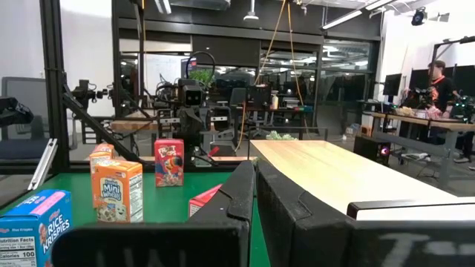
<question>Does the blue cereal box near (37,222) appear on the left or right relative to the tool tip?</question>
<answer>Confirmed: left.</answer>
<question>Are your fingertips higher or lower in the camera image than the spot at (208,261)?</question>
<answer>The fingertips are higher in the camera image.</answer>
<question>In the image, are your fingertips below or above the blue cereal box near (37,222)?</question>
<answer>In the image, the fingertips are above the blue cereal box near (37,222).</answer>
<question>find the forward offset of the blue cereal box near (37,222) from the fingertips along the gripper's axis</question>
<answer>Something like 11.4 centimetres.</answer>
